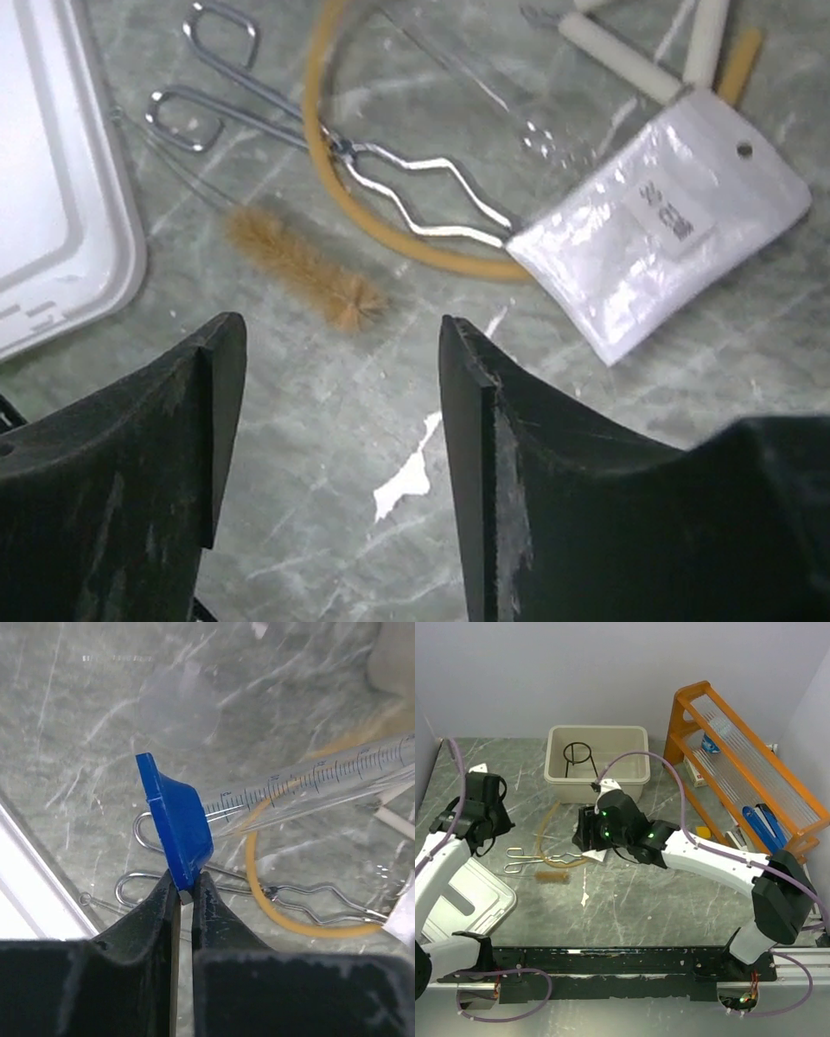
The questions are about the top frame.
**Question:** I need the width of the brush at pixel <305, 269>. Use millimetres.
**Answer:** The brush at pixel <305, 269>: about 24 mm.

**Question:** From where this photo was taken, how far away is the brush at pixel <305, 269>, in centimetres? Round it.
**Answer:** Around 31 cm.

